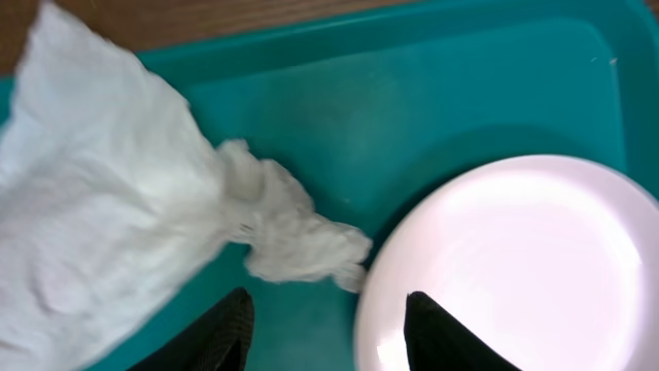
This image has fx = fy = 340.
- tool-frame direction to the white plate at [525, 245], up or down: down
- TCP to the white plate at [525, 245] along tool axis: 0.085 meters
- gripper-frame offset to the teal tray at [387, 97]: 0.031 meters right; 0.036 meters up; 0.113 meters forward
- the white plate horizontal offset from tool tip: 0.111 meters right
